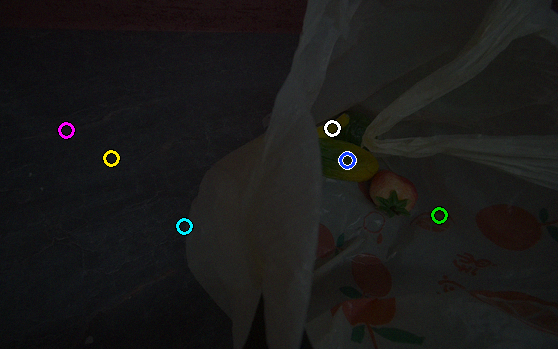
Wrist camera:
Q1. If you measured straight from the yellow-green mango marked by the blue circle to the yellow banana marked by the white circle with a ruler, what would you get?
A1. 5.0 cm

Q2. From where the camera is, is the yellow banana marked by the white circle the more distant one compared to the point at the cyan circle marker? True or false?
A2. true

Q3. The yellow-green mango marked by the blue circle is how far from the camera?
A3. 27.0 cm

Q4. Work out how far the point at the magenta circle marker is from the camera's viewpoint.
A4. 28.9 cm

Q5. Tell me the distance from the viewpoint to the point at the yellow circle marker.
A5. 27.4 cm

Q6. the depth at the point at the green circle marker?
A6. 25.2 cm

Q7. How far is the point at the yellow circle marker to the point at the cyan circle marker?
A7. 14.8 cm

